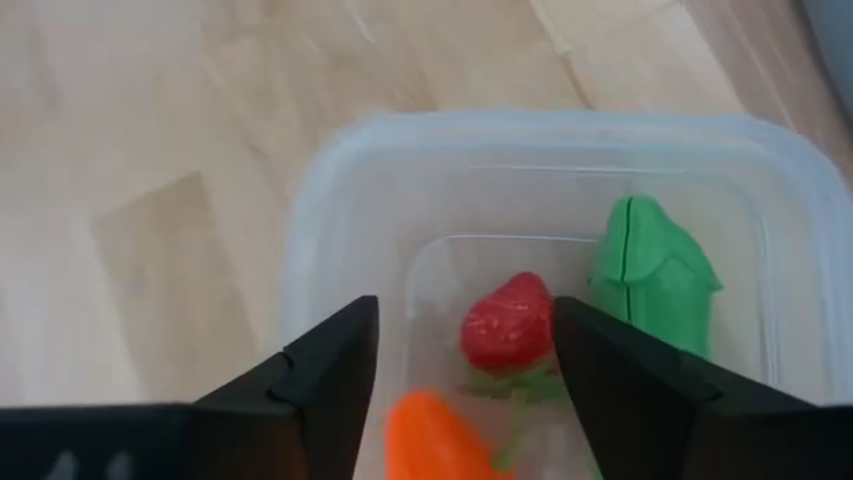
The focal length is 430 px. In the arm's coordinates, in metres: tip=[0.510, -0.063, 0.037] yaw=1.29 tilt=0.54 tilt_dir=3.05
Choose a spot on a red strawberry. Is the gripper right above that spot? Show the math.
Red strawberry: at (508, 340)
Where the gripper would land: (471, 320)
Error right in the image ≈ 0.010 m
Error up in the image ≈ -0.006 m
Image right, in the arm's axes = (cos(yaw), sin(yaw)) = (cos(1.29), sin(1.29)) = (0.277, 0.961)
Image up, in the arm's axes = (-sin(yaw), cos(yaw)) = (-0.961, 0.277)
Move = error right × image right + error up × image up = 0.010 × (0.277, 0.961) + (-0.006) × (-0.961, 0.277) = (0.009, 0.008) m
Goal = tip + move = (0.510, -0.063) + (0.009, 0.008) = (0.519, -0.055) m
Distance to move = √(0.009² + 0.008²) = 0.012 m
Lined up (within 0.02 m)? 0.012 < 0.02, so yes
